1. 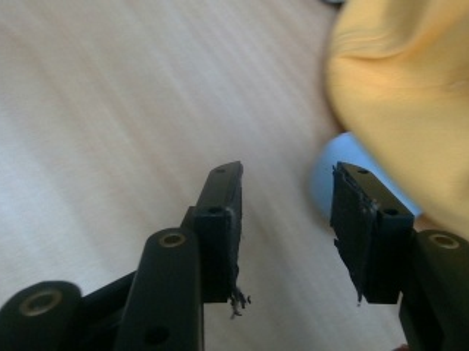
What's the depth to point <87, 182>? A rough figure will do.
Close to 0.13 m.
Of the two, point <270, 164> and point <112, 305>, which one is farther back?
Point <270, 164> is the more distant one.
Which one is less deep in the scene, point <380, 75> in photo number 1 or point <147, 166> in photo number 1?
Should be point <147, 166> in photo number 1.
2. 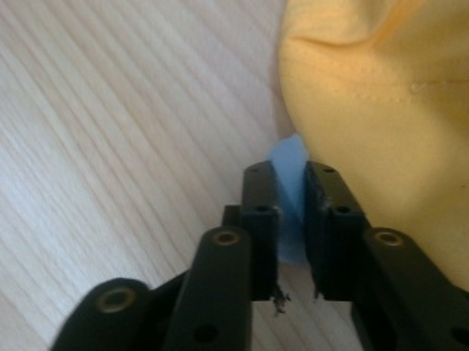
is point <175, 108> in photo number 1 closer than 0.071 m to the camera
No
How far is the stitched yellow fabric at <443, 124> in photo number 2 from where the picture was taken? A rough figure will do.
Depth: 0.12 m.
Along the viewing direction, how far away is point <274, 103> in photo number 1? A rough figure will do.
Looks like 0.15 m.
